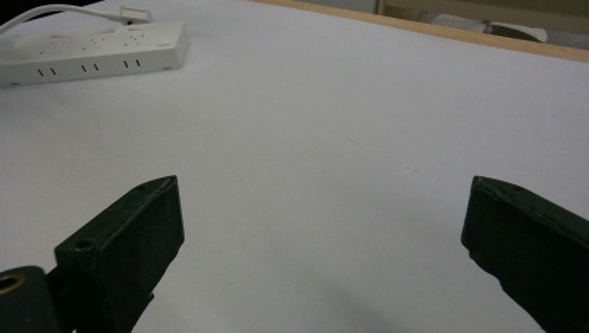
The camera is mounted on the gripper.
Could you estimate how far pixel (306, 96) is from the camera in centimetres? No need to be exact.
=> around 28 cm
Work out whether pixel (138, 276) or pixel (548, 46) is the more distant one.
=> pixel (548, 46)
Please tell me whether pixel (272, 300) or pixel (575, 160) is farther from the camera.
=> pixel (575, 160)
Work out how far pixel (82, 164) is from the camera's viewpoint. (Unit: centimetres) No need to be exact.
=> around 22 cm
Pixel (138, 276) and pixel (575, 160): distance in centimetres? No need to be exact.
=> around 26 cm
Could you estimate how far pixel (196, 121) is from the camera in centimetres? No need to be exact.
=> around 26 cm
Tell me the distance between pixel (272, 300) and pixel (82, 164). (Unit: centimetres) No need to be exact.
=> around 18 cm
